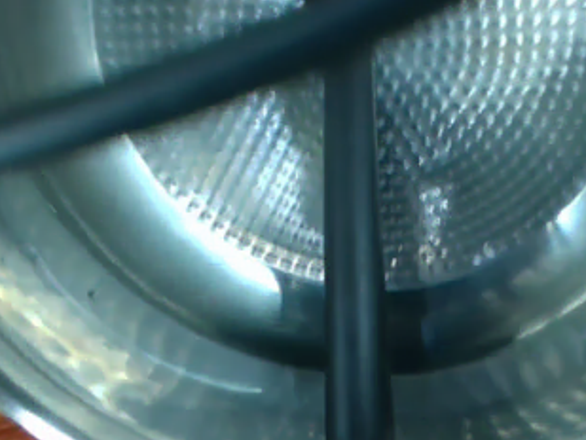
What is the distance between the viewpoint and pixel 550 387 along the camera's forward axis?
29.2cm

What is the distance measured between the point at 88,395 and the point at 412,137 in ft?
0.474

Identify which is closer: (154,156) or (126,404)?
(126,404)

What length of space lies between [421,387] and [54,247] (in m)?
0.142

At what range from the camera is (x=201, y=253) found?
1.106ft

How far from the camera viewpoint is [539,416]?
0.286 metres

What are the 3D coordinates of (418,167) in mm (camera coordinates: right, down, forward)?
(47, -20, 319)

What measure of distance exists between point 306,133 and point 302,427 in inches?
4.24

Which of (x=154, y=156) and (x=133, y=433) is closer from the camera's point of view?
(x=133, y=433)

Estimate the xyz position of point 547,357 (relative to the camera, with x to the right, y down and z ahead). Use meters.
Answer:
(0.092, 0.050, 0.302)

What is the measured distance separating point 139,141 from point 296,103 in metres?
0.061

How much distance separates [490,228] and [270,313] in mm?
92

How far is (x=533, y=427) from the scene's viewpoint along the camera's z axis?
0.932 ft

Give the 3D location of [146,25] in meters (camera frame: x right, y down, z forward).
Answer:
(-0.050, -0.067, 0.308)

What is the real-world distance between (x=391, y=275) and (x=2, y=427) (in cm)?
20.3

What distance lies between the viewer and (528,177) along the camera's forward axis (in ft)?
1.027

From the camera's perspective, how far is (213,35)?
30.7cm

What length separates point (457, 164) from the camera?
316 millimetres

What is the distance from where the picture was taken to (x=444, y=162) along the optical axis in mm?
316

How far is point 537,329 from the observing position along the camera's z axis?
0.311 metres

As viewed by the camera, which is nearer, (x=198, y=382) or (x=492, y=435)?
(x=492, y=435)
